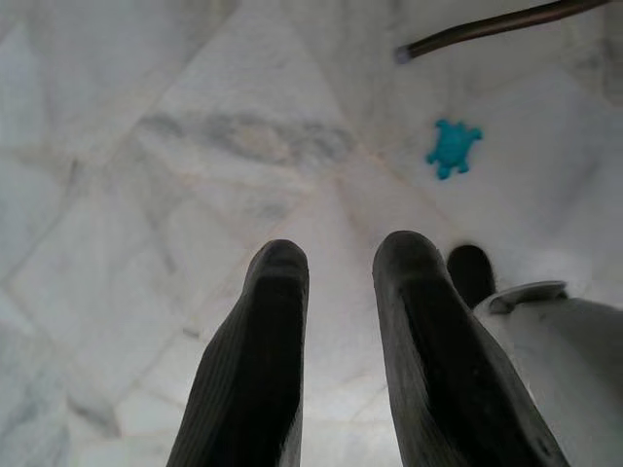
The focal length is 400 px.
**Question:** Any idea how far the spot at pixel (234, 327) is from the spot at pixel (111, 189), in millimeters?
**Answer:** 749

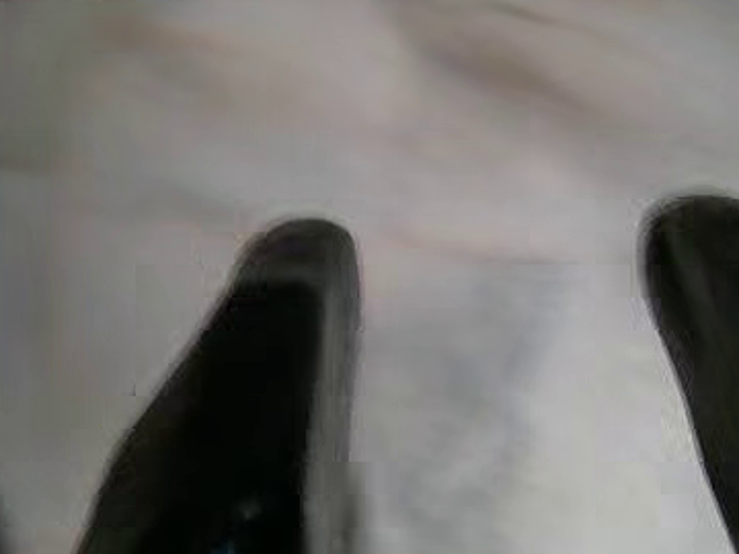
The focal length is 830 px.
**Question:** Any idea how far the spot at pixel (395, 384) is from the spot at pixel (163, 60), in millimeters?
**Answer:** 380

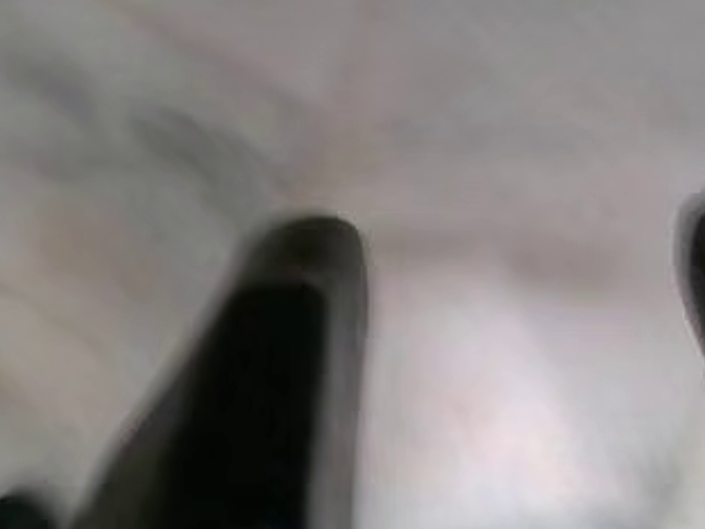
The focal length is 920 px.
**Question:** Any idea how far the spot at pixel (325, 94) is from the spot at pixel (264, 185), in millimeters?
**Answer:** 82

